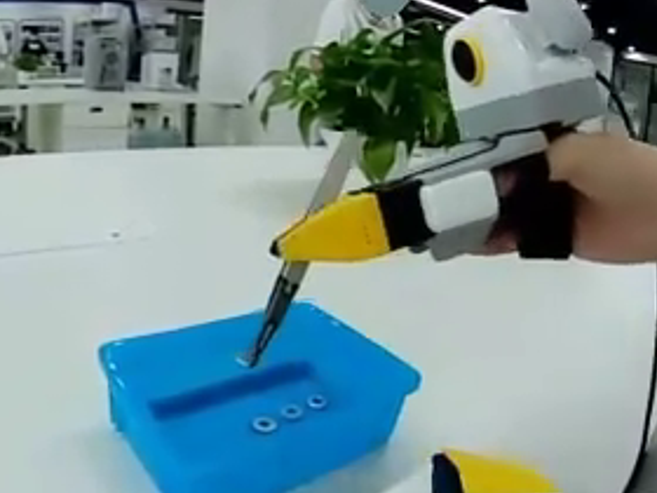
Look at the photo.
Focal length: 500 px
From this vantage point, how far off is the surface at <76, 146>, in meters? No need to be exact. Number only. 2.40
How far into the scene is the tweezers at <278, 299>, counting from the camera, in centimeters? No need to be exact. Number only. 23
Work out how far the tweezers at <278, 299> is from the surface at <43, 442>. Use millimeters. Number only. 173
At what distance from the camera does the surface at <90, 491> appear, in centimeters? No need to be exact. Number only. 22
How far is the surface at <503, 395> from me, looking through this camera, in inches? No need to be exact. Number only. 15
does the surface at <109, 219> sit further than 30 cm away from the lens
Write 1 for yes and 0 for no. 1
